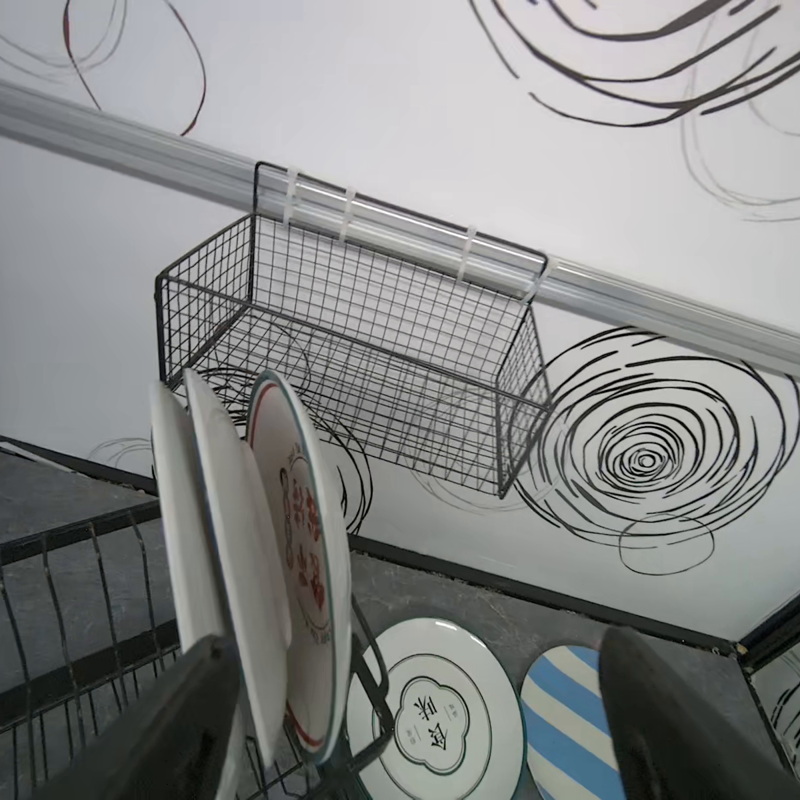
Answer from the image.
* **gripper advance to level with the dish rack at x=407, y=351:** 14.9 inches.
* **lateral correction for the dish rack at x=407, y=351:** Left.
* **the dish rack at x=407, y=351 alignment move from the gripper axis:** Left 0.6 inches, down 3.2 inches.
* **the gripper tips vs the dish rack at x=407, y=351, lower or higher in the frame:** Lower.
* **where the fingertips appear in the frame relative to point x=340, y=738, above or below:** Above.
